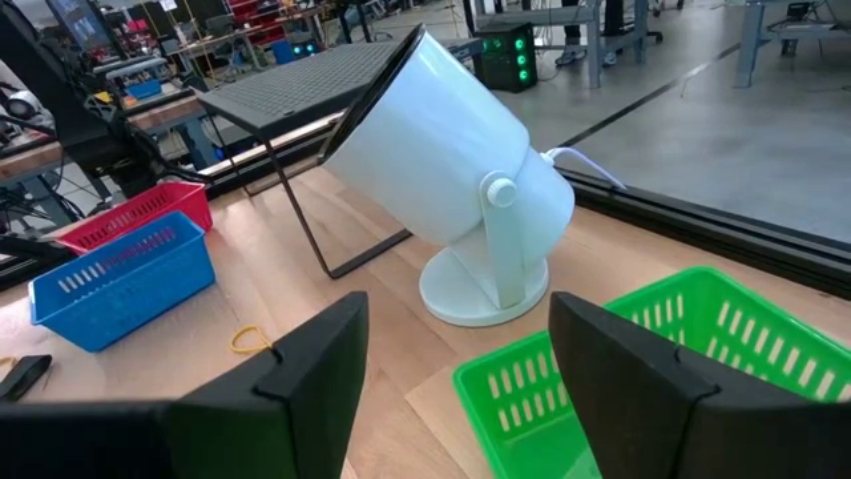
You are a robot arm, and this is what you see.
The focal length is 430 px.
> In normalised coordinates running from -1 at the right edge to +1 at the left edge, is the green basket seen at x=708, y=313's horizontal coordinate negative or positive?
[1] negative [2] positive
[1] negative
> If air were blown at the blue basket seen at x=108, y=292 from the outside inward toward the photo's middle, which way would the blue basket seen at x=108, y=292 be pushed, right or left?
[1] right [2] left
[1] right
